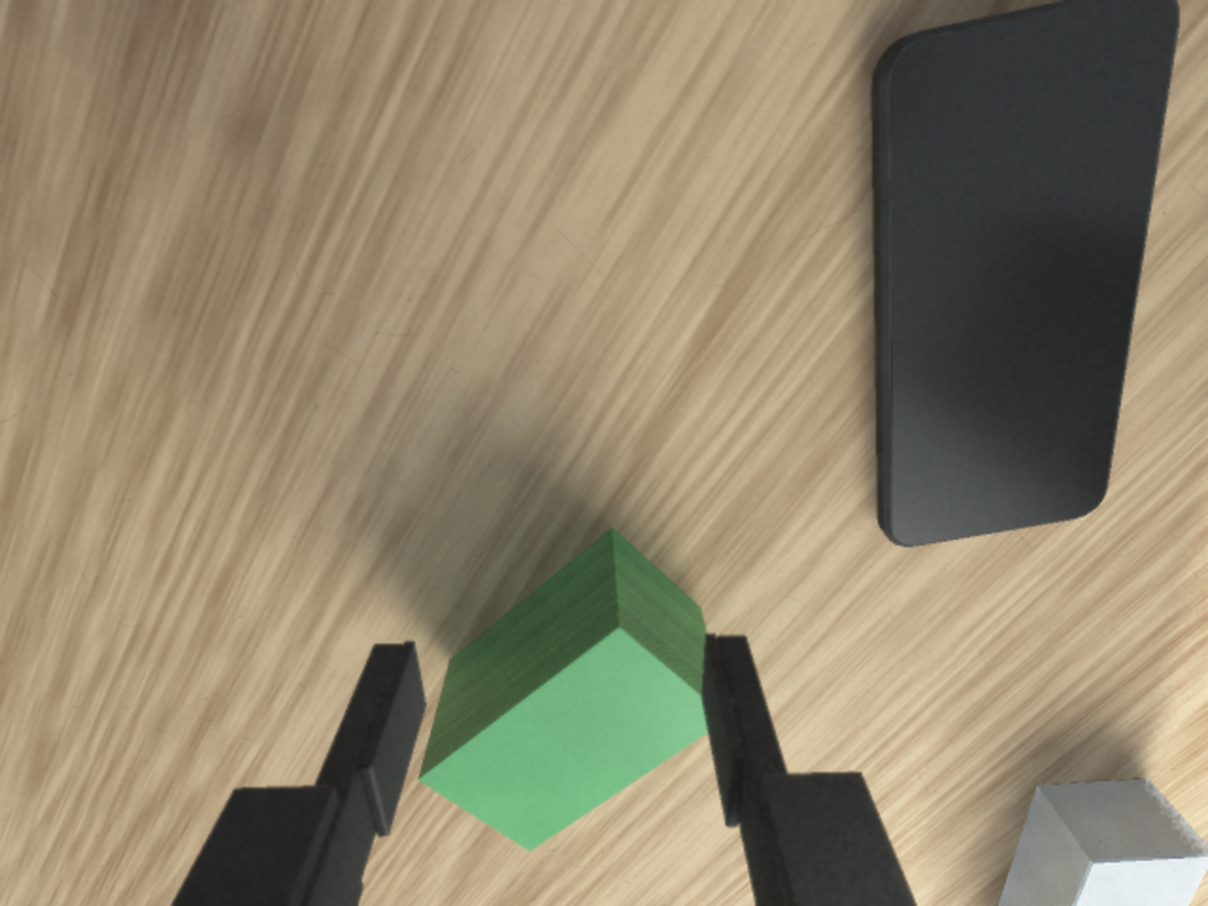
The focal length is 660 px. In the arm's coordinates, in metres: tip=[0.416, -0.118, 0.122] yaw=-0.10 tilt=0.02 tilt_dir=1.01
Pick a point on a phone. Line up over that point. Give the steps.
Phone: at (1010, 259)
Where the gripper would land: (568, 522)
Offset right in the picture ≈ 0.120 m
Offset up in the picture ≈ 0.081 m
Picture right, in the arm's axes = (cos(yaw), sin(yaw)) = (cos(-0.10), sin(-0.10)) = (0.995, -0.100)
Picture up, in the arm's axes = (-sin(yaw), cos(yaw)) = (0.100, 0.995)
Move = offset right · picture right + offset up · picture up = 0.120 · (0.995, -0.100) + 0.081 · (0.100, 0.995) = (0.128, 0.069) m
New position = tip + move = (0.416, -0.118) + (0.128, 0.069) = (0.544, -0.049) m
Distance to move = √(0.128² + 0.069²) = 0.145 m
Lined up to begin with (within 0.02 m)? 0.145 ≥ 0.02, so no
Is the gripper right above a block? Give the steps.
Block: at (570, 695)
Where the gripper would land: (568, 522)
Offset right in the picture ≈ 0.001 m
Offset up in the picture ≈ -0.026 m
Picture right, in the arm's axes = (cos(yaw), sin(yaw)) = (cos(-0.10), sin(-0.10)) = (0.995, -0.100)
Picture up, in the arm's axes = (-sin(yaw), cos(yaw)) = (0.100, 0.995)
Move = offset right · picture right + offset up · picture up = 0.001 · (0.995, -0.100) + (-0.026) · (0.100, 0.995) = (-0.002, -0.026) m
New position = tip + move = (0.416, -0.118) + (-0.002, -0.026) = (0.414, -0.144) m
Distance to move = √((-0.002)² + (-0.026)²) = 0.026 m
Lined up (within 0.02 m)? 0.026 ≥ 0.02, so no
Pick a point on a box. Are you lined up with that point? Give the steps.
Box: at (1105, 848)
Where the gripper would land: (568, 522)
Offset right in the picture ≈ 0.196 m
Offset up in the picture ≈ -0.132 m
Picture right, in the arm's axes = (cos(yaw), sin(yaw)) = (cos(-0.10), sin(-0.10)) = (0.995, -0.100)
Picture up, in the arm's axes = (-sin(yaw), cos(yaw)) = (0.100, 0.995)
Move = offset right · picture right + offset up · picture up = 0.196 · (0.995, -0.100) + (-0.132) · (0.100, 0.995) = (0.182, -0.151) m
New position = tip + move = (0.416, -0.118) + (0.182, -0.151) = (0.598, -0.269) m
Distance to move = √(0.182² + (-0.151)²) = 0.236 m
Lined up (within 0.02 m)? 0.236 ≥ 0.02, so no
